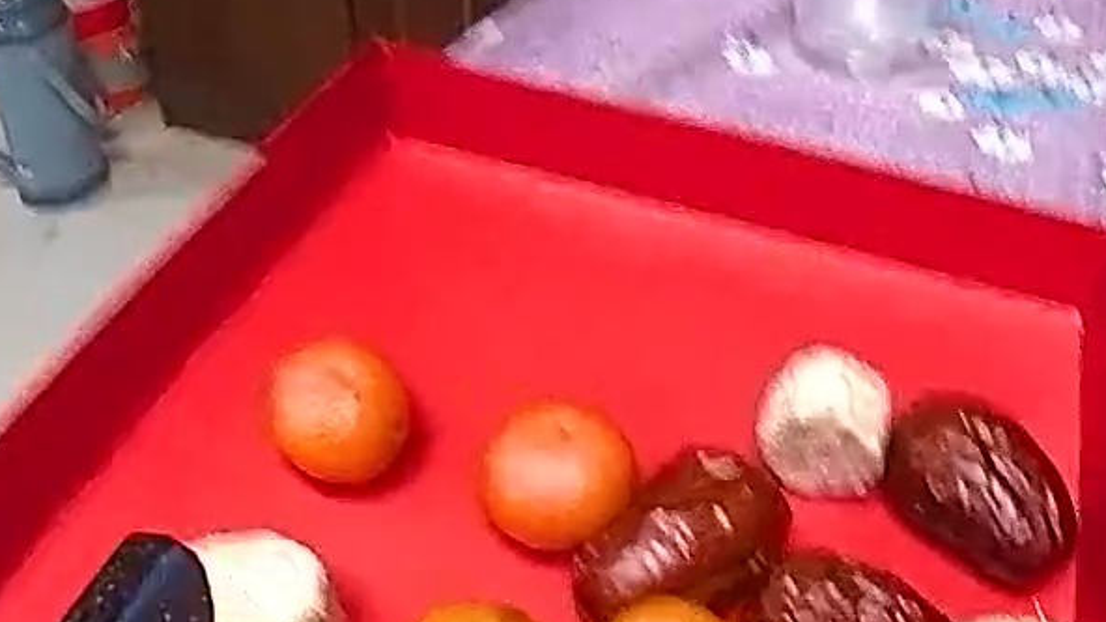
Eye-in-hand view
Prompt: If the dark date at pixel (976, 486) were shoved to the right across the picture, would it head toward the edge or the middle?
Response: the edge

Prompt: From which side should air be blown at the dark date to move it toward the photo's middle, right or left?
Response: right

